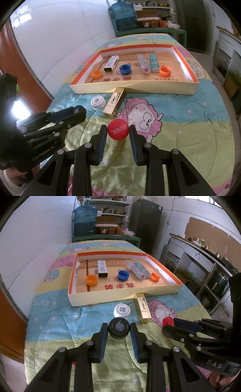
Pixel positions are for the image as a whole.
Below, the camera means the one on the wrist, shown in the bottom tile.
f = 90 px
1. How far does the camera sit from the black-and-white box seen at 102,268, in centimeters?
Looks like 24 centimetres.
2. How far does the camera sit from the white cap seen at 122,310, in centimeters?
Looks like 16 centimetres.
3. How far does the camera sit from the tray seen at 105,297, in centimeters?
Looks like 17 centimetres.
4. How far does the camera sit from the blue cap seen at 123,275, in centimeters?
Looks like 25 centimetres.
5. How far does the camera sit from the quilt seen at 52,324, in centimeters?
Looks like 13 centimetres.
